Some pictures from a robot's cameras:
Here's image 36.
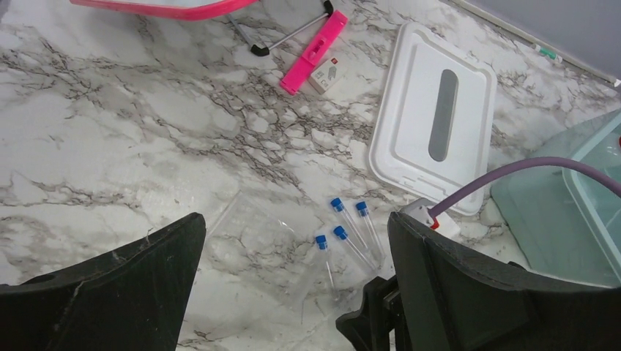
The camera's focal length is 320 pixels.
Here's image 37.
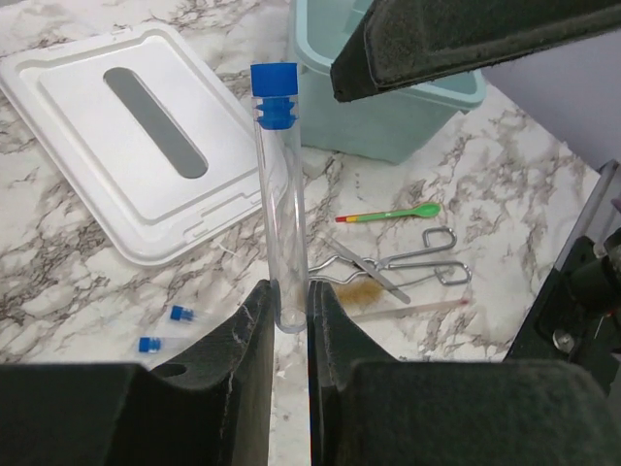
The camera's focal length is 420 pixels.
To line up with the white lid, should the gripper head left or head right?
left
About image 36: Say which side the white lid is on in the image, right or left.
right
